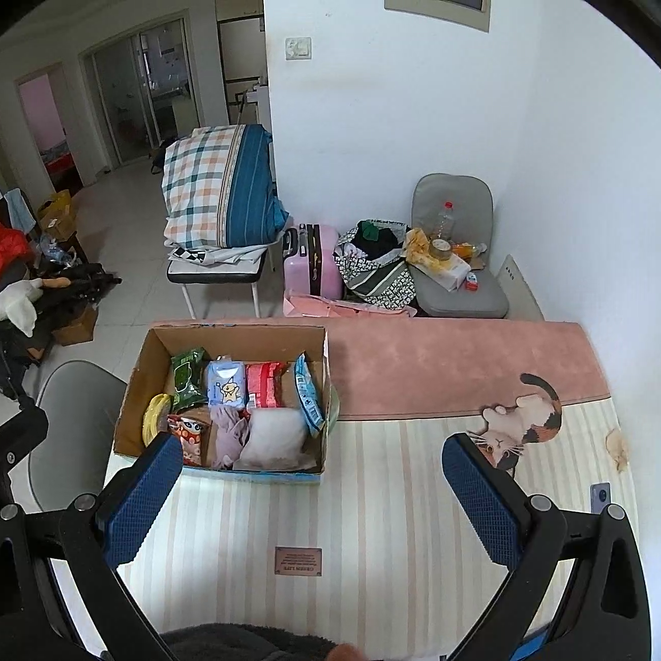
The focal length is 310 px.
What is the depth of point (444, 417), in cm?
54.4
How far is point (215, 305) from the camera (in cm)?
169.1
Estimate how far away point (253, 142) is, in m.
1.125
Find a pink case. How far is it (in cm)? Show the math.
Pixel: (309, 267)
Edge pixels: (284, 264), (334, 261)
Span in pixels = √((334 - 284)² + (264 - 261)²) = 50 px
Actual span ≈ 19.4 cm
Distance = focal length · actual span / span in pixels = 310 · 19.4 / 50 = 120.3 cm
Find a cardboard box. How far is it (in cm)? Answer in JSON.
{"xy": [78, 331], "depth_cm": 150.9}
